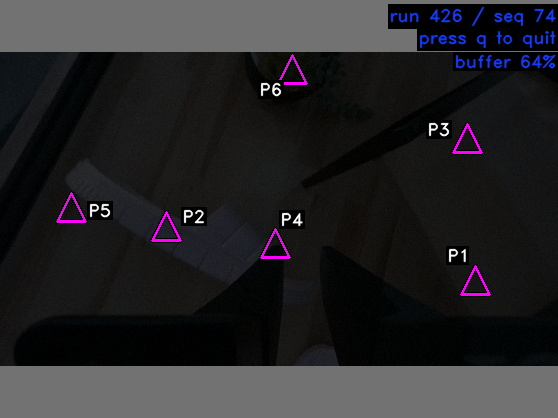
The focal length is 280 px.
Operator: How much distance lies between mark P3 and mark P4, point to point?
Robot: about 0.226 m
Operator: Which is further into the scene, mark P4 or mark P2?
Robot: mark P4
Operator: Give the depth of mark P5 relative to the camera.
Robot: about 0.284 m
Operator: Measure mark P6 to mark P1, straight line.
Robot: about 0.265 m
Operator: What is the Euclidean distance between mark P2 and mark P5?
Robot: about 0.134 m
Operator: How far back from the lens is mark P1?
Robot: about 0.239 m
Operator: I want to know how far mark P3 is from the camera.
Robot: about 0.258 m
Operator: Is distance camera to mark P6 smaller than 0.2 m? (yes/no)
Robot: no
